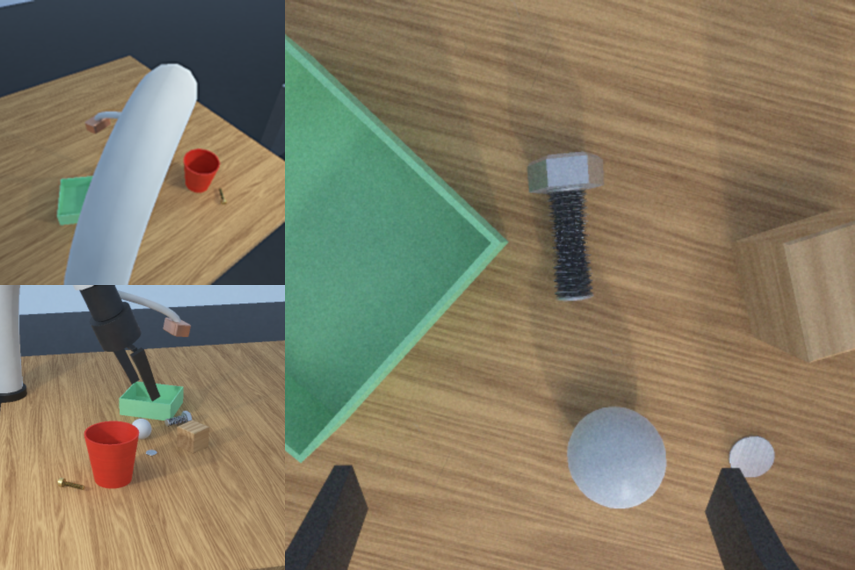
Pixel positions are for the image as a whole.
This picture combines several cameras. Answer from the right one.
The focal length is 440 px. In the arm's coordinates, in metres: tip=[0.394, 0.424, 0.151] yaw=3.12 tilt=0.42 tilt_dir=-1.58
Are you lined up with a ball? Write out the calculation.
Ball: at (616, 457)
Spot straight below the gripper: (537, 383)
Offset right in the image ~ 0.029 m
Offset up in the image ~ -0.015 m
Image right, in the arm's axes = (cos(yaw), sin(yaw)) = (cos(3.12), sin(3.12)) = (-1.000, 0.022)
Image up, in the arm's axes = (-sin(yaw), cos(yaw)) = (-0.022, -1.000)
Move = offset right * image right + offset up * image up = 0.029 * (-1.000, 0.022) + (-0.015) * (-0.022, -1.000) = (-0.029, 0.016) m
Goal = tip + move = (0.394, 0.424) + (-0.029, 0.016) = (0.365, 0.440) m
Distance to move = sqrt((-0.029)**2 + 0.016**2) = 0.033 m
Lined up (within 0.02 m)? 0.033 >= 0.02, so no
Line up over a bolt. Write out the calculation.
Bolt: at (567, 207)
Spot straight below the gripper: (537, 383)
Offset right in the image ~ 0.011 m
Offset up in the image ~ 0.075 m
Image right, in the arm's axes = (cos(yaw), sin(yaw)) = (cos(3.12), sin(3.12)) = (-1.000, 0.022)
Image up, in the arm's axes = (-sin(yaw), cos(yaw)) = (-0.022, -1.000)
Move = offset right * image right + offset up * image up = 0.011 * (-1.000, 0.022) + 0.075 * (-0.022, -1.000) = (-0.013, -0.075) m
Goal = tip + move = (0.394, 0.424) + (-0.013, -0.075) = (0.381, 0.349) m
Distance to move = sqrt((-0.013)**2 + (-0.075)**2) = 0.076 m
Already lined up (within 0.02 m)? 0.076 >= 0.02, so no
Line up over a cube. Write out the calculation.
Cube: at (802, 285)
Spot straight below the gripper: (537, 383)
Offset right in the image ~ 0.087 m
Offset up in the image ~ 0.049 m
Image right, in the arm's axes = (cos(yaw), sin(yaw)) = (cos(3.12), sin(3.12)) = (-1.000, 0.022)
Image up, in the arm's axes = (-sin(yaw), cos(yaw)) = (-0.022, -1.000)
Move = offset right * image right + offset up * image up = 0.087 * (-1.000, 0.022) + 0.049 * (-0.022, -1.000) = (-0.088, -0.047) m
Goal = tip + move = (0.394, 0.424) + (-0.088, -0.047) = (0.306, 0.377) m
Distance to move = sqrt((-0.088)**2 + (-0.047)**2) = 0.100 m
Already lined up (within 0.02 m)? 0.100 >= 0.02, so no
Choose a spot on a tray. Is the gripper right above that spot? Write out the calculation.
Tray: at (316, 241)
Spot straight below the gripper: (537, 383)
Offset right in the image ~ -0.092 m
Offset up in the image ~ 0.063 m
Image right, in the arm's axes = (cos(yaw), sin(yaw)) = (cos(3.12), sin(3.12)) = (-1.000, 0.022)
Image up, in the arm's axes = (-sin(yaw), cos(yaw)) = (-0.022, -1.000)
Move = offset right * image right + offset up * image up = -0.092 * (-1.000, 0.022) + 0.063 * (-0.022, -1.000) = (0.091, -0.065) m
Goal = tip + move = (0.394, 0.424) + (0.091, -0.065) = (0.485, 0.359) m
Distance to move = sqrt(0.091**2 + (-0.065)**2) = 0.112 m
Lined up (within 0.02 m)? 0.112 >= 0.02, so no
